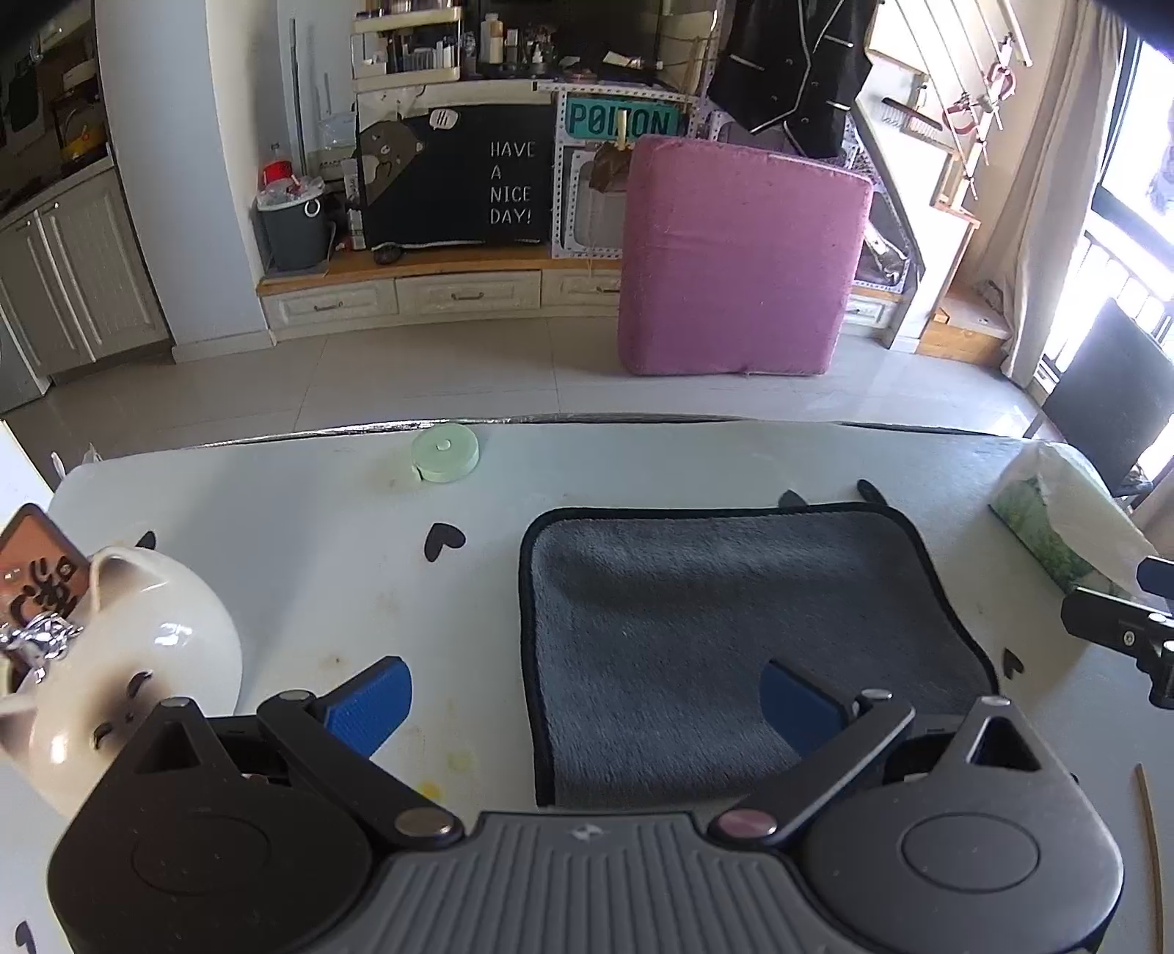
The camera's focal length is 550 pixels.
teleop here, will the green round tape measure at pixel x=446, y=456 fit between the pads at 3cm open?
Answer: No.
Distance from camera: which is greater, the pink cushion at pixel x=742, y=257 or the green round tape measure at pixel x=446, y=456?
Answer: The pink cushion, by depth.
How do the white table at pixel x=309, y=558 and the white cat-shaped jar at pixel x=125, y=661 compare, which is closer to the camera?
Answer: I'd say the white cat-shaped jar.
